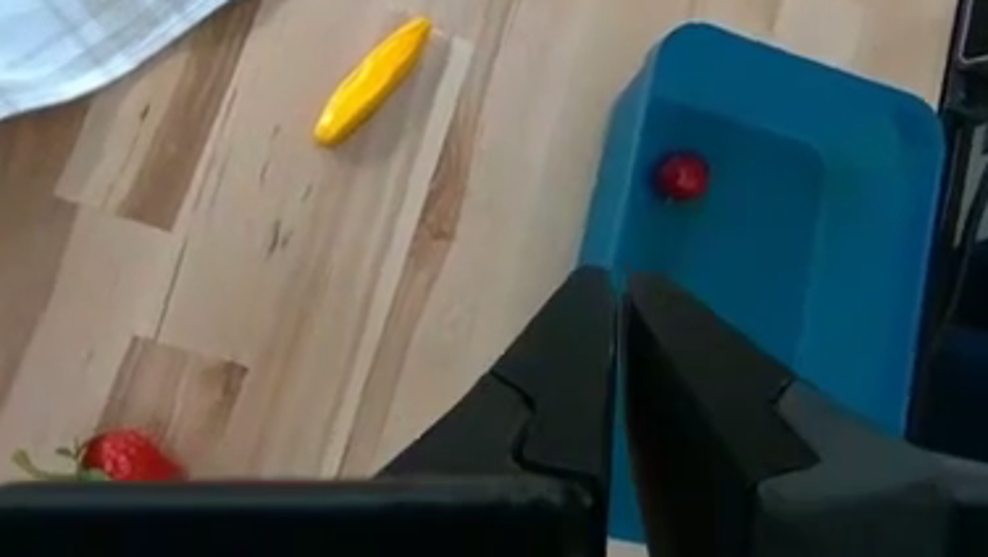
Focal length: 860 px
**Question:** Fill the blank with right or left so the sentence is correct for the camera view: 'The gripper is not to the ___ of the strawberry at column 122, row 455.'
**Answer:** Left.

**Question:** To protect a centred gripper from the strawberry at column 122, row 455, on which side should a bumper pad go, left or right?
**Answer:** Left.

